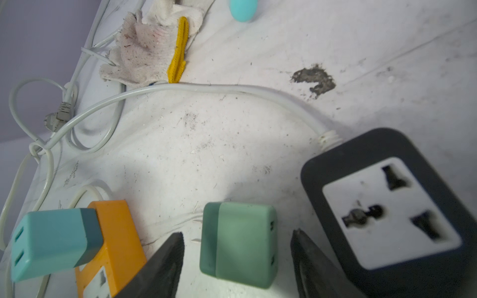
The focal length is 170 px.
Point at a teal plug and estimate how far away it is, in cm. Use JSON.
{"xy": [54, 240], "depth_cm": 12.7}
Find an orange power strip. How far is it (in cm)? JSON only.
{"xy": [121, 232], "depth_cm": 16.4}
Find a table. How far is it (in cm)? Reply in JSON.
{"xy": [232, 144], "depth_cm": 14.9}
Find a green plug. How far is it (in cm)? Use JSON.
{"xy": [240, 242], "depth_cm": 10.0}
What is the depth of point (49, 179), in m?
0.303
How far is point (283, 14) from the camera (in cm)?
15.6
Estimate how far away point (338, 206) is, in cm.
7.8
